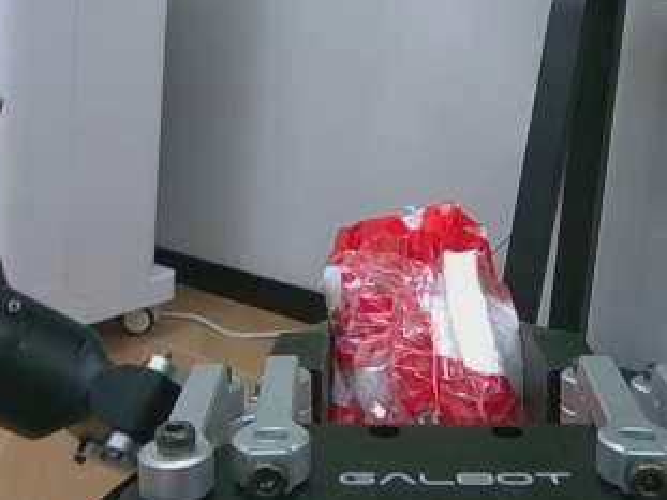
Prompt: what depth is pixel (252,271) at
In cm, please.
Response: 150.3 cm

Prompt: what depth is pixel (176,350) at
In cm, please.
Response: 128.2 cm

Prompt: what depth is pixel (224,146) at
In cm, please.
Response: 149.5 cm

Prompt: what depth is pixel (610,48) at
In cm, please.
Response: 93.8 cm

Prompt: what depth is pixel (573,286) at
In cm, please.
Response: 101.3 cm

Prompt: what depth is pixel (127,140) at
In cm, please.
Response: 118.9 cm

